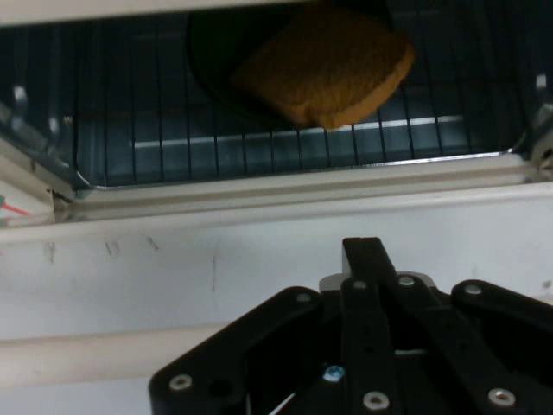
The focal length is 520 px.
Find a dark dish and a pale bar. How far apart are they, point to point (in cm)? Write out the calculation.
Dark dish: at (216, 52), depth ≈ 42.9 cm
Pale bar: at (95, 356), depth ≈ 45.9 cm
Gap in the image plane ≈ 27.9 cm
Depth gap = 45.9 - 42.9 = 3.0 cm
Straight-line distance = √(gap in the image plane² + depth gap²) = √(27.9² + 3.0²) = 28.1 cm
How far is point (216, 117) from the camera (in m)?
0.50
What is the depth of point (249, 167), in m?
0.49
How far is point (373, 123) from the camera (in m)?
0.49
